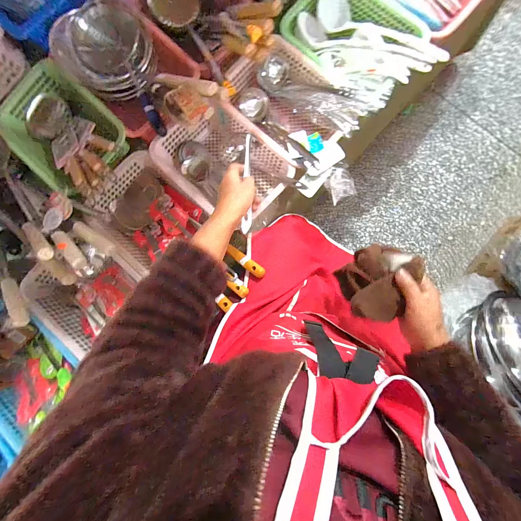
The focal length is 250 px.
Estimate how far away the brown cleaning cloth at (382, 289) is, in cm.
43.1
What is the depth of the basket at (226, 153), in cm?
62.6
